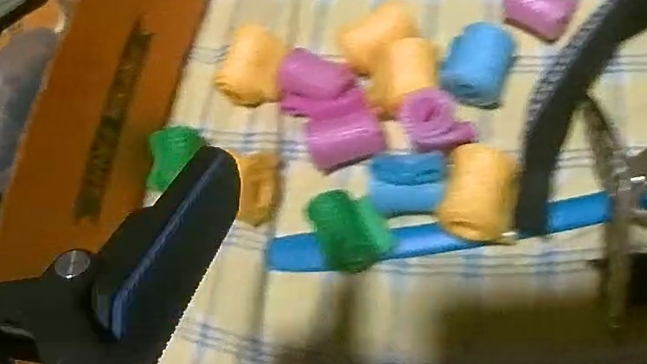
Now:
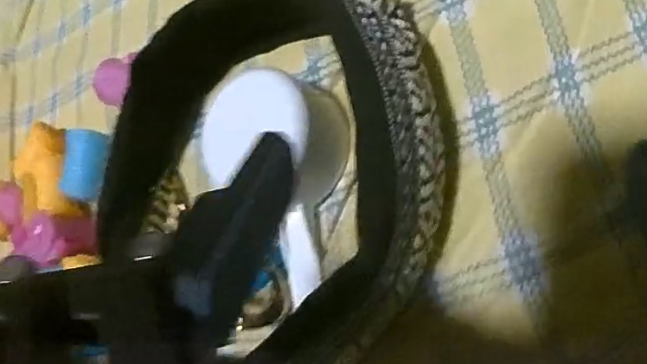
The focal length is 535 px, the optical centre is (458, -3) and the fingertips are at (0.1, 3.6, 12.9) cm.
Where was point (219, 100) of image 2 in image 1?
out of view
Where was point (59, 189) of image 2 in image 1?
[441, 72]
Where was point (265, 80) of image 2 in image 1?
out of view
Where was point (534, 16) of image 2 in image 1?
out of view
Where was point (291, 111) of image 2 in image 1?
out of view
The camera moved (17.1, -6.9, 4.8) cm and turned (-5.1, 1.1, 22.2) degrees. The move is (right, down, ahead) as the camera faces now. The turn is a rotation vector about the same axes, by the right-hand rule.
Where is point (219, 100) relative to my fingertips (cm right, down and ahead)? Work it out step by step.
In image 1: out of view, so can't triangulate
Depth by eye: about 15.8 cm
Right of the camera: about -7.7 cm
Down from the camera: about 3.3 cm
From the fingertips = (right, down, depth) - fingertips = (-7.7, 3.3, 15.8) - (0.1, 3.6, 12.9) = (-7.8, -0.3, 2.9) cm
Between the fingers? no
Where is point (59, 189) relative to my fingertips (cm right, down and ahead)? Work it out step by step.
In image 1: (441, 72)
Lens distortion: too large to triangulate
Depth by eye: about 17.3 cm
Right of the camera: about -17.4 cm
Down from the camera: about 8.4 cm
From the fingertips = (right, down, depth) - fingertips = (-17.4, 8.4, 17.3) - (0.1, 3.6, 12.9) = (-17.5, 4.8, 4.4) cm
Between the fingers? no
